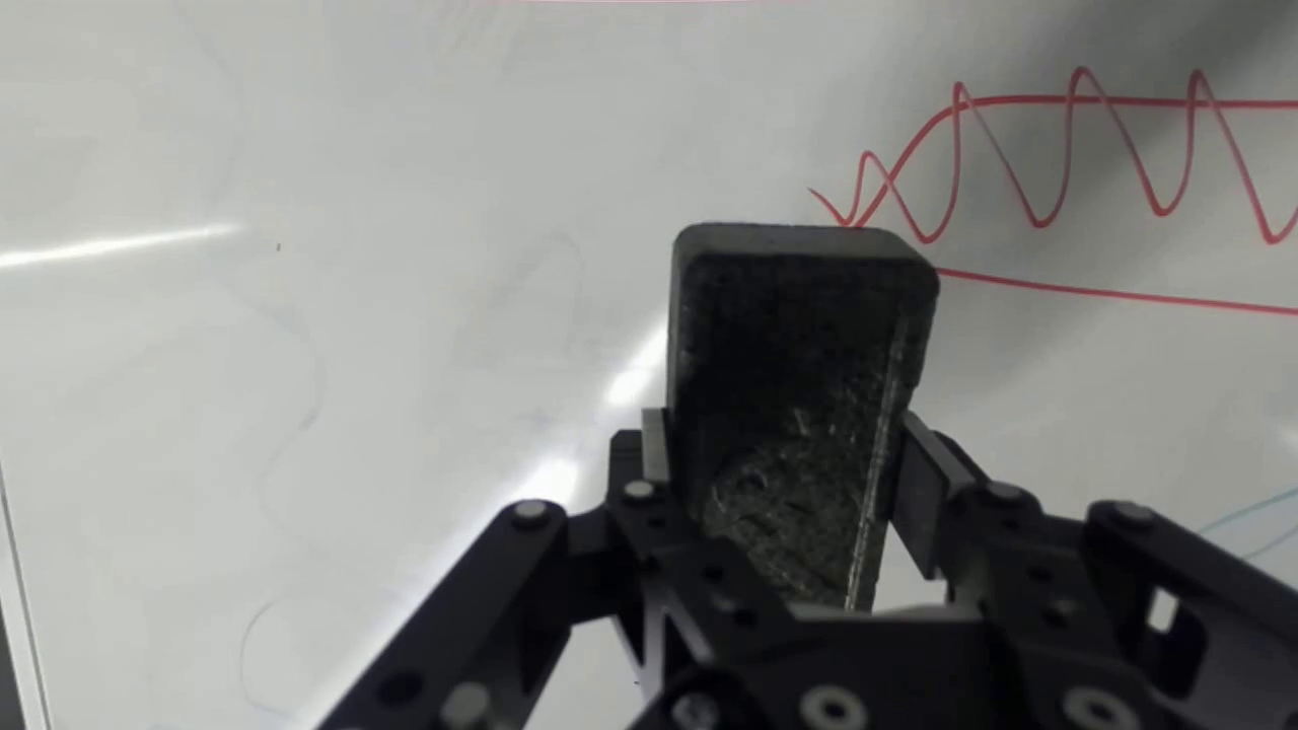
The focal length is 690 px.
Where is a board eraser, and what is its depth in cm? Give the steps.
Position in the image: (804, 302)
Edges: (667, 389), (900, 425)
Size in pixels = sqrt((900 - 667)**2 + (425 - 389)**2) = 236 px
Actual size ~ 4.9 cm
Depth = focal length * actual size / size in pixels = 690 * 4.9 / 236 = 14.3 cm
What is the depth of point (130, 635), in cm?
39.8
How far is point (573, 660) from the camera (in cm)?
32.5
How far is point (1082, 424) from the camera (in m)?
0.239
